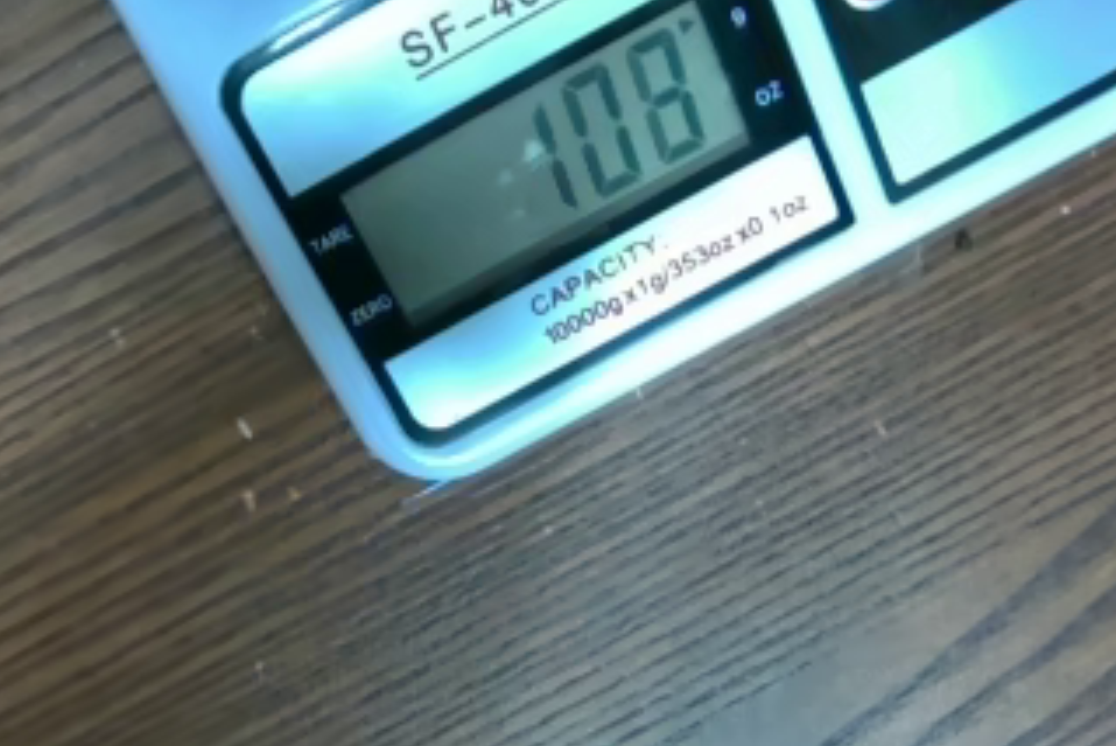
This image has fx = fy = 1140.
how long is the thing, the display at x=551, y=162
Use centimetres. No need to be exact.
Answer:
5 centimeters.
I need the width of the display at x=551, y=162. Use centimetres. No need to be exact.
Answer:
2 centimeters.
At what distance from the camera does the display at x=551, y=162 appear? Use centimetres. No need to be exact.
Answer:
15 centimeters.
